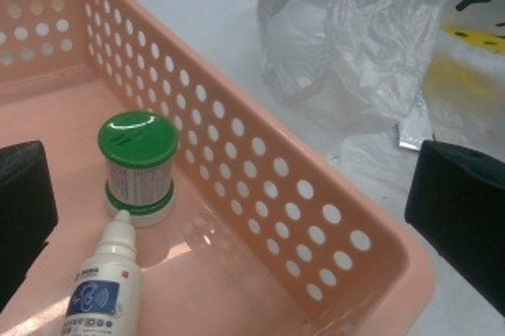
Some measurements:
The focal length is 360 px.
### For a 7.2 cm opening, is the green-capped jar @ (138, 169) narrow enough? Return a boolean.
True

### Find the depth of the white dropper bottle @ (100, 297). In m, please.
That's 0.148 m.

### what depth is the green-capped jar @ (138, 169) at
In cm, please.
Depth: 16.8 cm.

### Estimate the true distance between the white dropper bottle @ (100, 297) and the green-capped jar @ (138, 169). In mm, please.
I'd say 59 mm.

